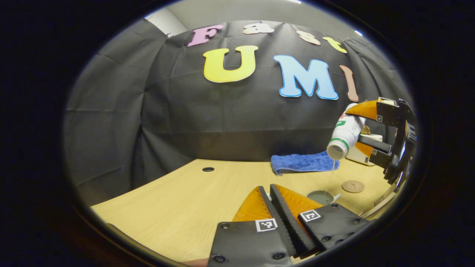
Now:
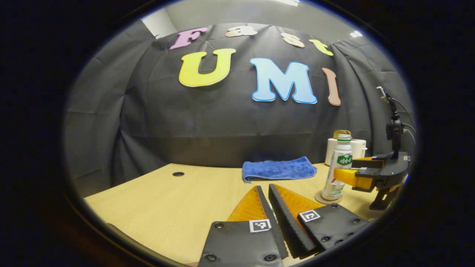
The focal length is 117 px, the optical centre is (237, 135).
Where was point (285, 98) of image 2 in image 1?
[310, 94]
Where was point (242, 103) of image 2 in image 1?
[270, 99]
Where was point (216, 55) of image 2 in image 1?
[239, 52]
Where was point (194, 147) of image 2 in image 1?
[222, 141]
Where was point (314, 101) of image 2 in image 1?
[336, 97]
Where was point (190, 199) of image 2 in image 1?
[221, 193]
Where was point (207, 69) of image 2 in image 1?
[232, 65]
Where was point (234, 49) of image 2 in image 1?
[256, 46]
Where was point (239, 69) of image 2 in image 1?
[263, 66]
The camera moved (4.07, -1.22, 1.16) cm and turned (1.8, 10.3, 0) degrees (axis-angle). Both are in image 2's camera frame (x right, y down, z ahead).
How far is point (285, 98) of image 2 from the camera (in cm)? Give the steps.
In image 1: (310, 94)
Lens distortion: too large to triangulate
Estimated depth ≈ 66.2 cm
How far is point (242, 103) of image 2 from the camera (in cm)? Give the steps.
In image 1: (270, 99)
Lens distortion: too large to triangulate
Estimated depth ≈ 65.7 cm
